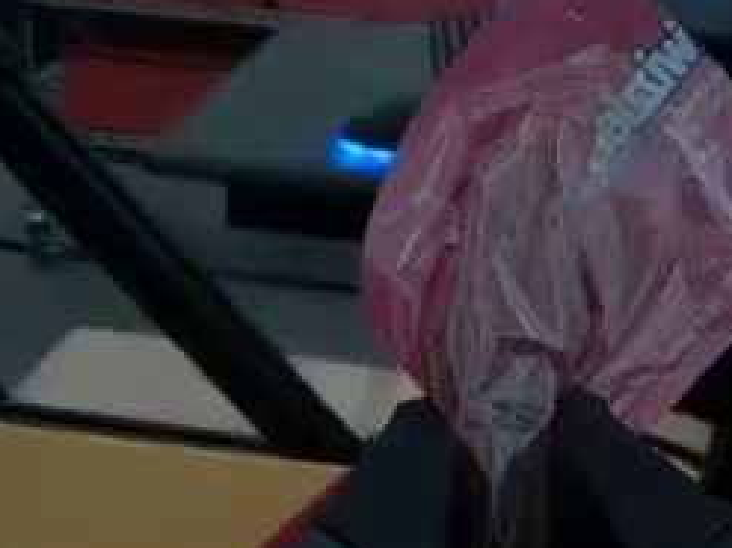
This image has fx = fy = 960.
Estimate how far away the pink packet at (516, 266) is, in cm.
9.9
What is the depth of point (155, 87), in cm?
219.5
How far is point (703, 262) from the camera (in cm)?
10.1
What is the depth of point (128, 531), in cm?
34.9
